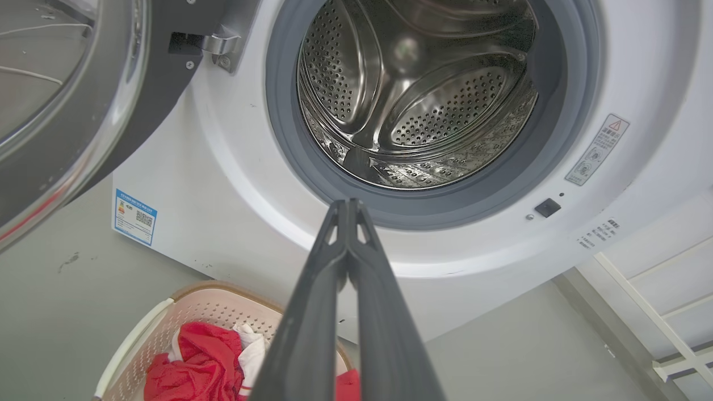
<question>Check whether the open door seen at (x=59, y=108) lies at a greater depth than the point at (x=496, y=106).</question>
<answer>no</answer>
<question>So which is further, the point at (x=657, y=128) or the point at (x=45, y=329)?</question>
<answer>the point at (x=45, y=329)</answer>
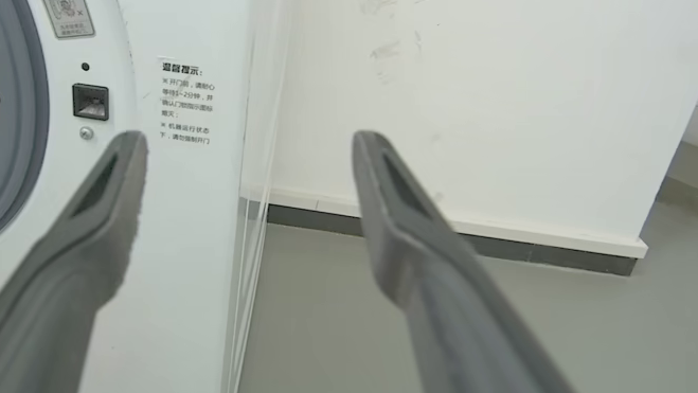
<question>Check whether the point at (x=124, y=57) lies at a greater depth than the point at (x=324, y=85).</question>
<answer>no</answer>
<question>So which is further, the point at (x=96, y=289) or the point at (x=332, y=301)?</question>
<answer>the point at (x=332, y=301)</answer>
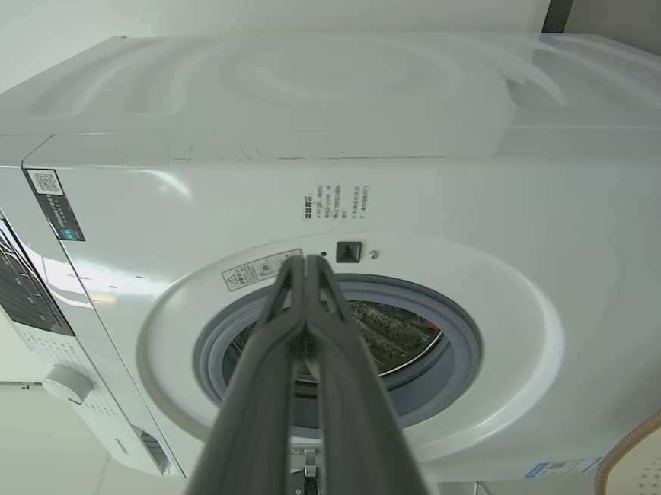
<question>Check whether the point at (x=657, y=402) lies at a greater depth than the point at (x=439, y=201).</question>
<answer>yes</answer>
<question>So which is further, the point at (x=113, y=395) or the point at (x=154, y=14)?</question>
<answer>the point at (x=154, y=14)</answer>
